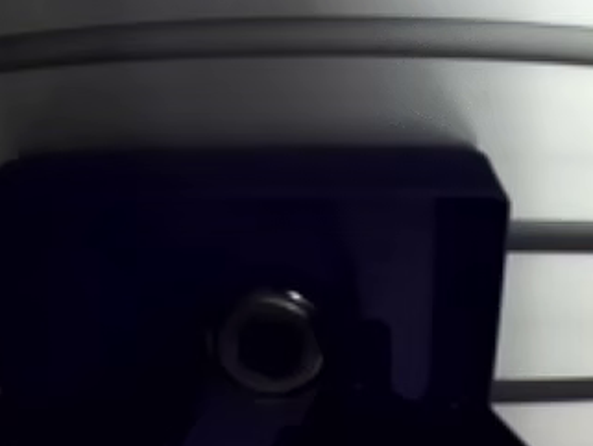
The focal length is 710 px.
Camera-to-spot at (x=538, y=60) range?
around 6.2 in
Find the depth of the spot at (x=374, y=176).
around 5.9 in
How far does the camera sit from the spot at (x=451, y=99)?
around 6.4 in
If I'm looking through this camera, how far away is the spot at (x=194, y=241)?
around 7.0 in
